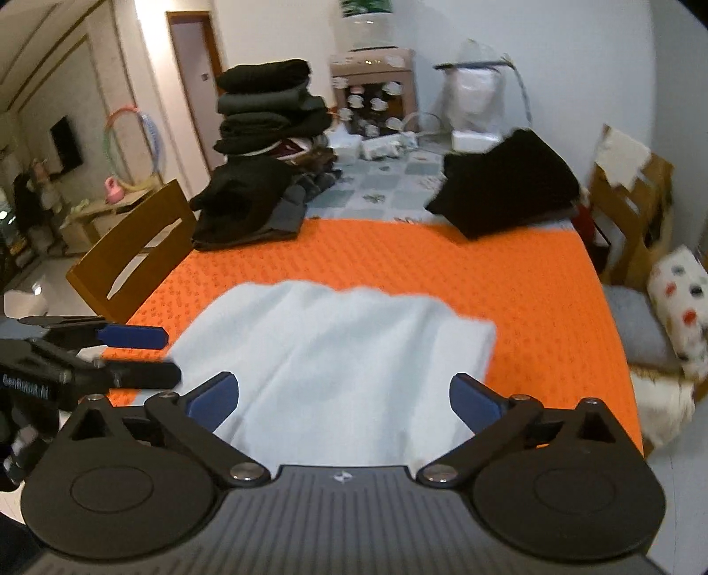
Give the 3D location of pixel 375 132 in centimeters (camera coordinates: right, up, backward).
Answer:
(10.3, 57.7, -104.7)

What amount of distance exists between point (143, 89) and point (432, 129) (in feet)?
8.542

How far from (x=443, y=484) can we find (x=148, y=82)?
3.218 meters

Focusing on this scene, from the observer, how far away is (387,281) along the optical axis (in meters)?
0.507

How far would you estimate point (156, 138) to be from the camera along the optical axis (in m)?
2.367

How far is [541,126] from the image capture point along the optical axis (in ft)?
3.309

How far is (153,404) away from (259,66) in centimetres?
77.3

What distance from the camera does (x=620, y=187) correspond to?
86.4 cm

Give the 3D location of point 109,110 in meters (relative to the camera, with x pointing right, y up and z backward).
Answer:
(-2.317, 1.843, -2.222)

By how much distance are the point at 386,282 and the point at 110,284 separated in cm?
58.8

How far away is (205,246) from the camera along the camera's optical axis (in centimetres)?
65.9

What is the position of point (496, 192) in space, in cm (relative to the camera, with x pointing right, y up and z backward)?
(27.7, 19.5, -54.3)

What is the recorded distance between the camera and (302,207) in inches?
26.79

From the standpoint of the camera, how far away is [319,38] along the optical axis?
102.3 cm

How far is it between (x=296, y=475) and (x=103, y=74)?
3680 millimetres

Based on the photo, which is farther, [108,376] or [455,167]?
[455,167]

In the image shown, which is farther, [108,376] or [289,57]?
[289,57]

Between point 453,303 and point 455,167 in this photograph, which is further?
point 455,167

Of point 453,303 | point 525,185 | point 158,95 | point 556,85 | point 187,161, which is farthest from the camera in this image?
point 187,161

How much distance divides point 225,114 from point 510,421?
83.1cm

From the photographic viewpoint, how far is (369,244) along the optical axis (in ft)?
1.945

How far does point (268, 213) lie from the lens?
2.105 feet

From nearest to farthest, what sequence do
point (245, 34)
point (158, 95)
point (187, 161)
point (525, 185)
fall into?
point (525, 185) → point (245, 34) → point (158, 95) → point (187, 161)
